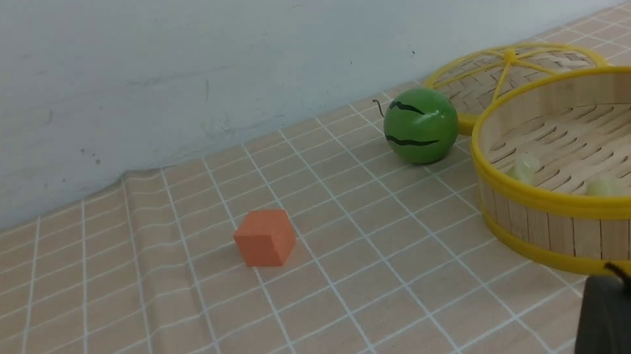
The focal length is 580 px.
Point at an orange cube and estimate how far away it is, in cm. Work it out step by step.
Pixel: (264, 235)
Edge pixels: (233, 238), (295, 238)
Apparent span = 295 - 233 = 62 px
Real span ≈ 5.3 cm
Distance = focal length · real span / apparent span = 580 · 5.3 / 62 = 49.6 cm
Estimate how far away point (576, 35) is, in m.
0.812
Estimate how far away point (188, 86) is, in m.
0.686
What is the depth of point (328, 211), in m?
0.563
